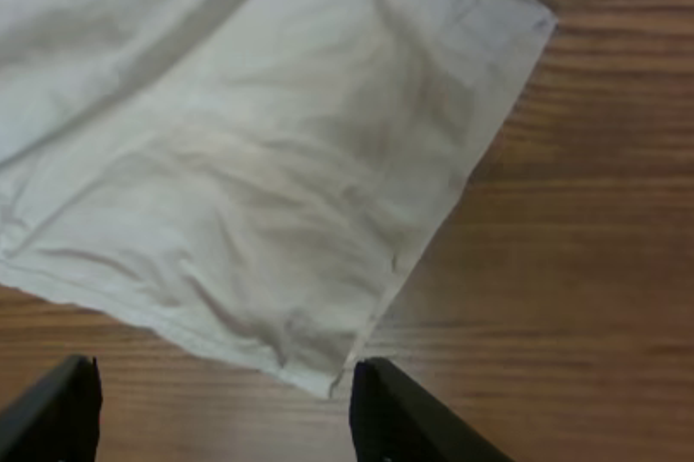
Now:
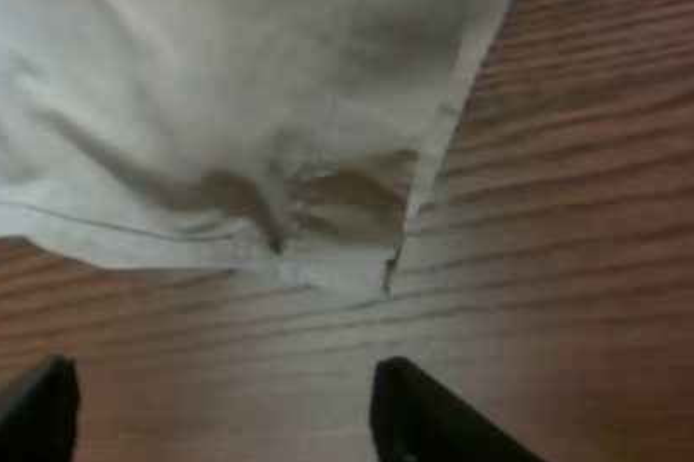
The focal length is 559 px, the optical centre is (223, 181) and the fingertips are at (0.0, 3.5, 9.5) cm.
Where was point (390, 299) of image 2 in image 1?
[334, 401]
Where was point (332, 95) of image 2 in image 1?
[322, 301]
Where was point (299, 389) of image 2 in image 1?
[286, 443]
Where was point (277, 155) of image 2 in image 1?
[291, 320]
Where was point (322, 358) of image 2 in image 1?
[300, 427]
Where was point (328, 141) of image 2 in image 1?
[316, 320]
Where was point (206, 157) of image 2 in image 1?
[258, 313]
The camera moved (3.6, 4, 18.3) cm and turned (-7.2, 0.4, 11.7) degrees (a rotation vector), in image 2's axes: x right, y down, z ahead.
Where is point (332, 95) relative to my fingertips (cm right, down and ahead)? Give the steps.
Same point in image 1: (322, 301)
Lens distortion: small
With the camera's turn undone = (322, 301) rotated by (7.2, -0.4, -11.7) degrees = (331, 208)
Parallax in y = 208 - 95 = 113 px
Pixels from centre = 208 - 181 = 27 px
Depth = (focal length · move down - pixels from centre · move ahead) / parallax = (559 · 4 - 27 · 18.3) / 113 = (2236 - 494.1) / 113 = 1741.9 / 113 = 15.4 cm
Right of the camera = (x - centre x) · depth / focal length = (332 - 223) · 15.4 / 559 = 3.0 cm
Down from the camera = (y - centre y) · depth / focal length = (95 - 181) · 15.4 / 559 = -2.4 cm
From the fingertips = (right, down, depth) - fingertips = (3.0, -2.4, 15.4) - (0.0, 3.5, 9.5) = (3.0, -5.9, 5.9) cm
If I closed now, would that point be between the fingertips? no
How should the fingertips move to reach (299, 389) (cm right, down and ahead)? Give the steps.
Same point in image 1: (286, 443)
Lens distortion: too large to triangulate
Depth by eye ≈ 20.0 cm
Right of the camera = (x - centre x) · depth / focal length = (299 - 223) · 20.0 / 559 = 2.7 cm
Down from the camera = (y - centre y) · depth / focal length = (389 - 181) · 20.0 / 559 = 7.4 cm
From the fingertips = (right, down, depth) - fingertips = (2.7, 7.4, 20.0) - (0.0, 3.5, 9.5) = (2.7, 3.9, 10.5) cm
If I closed now, would that point be between the fingertips? no
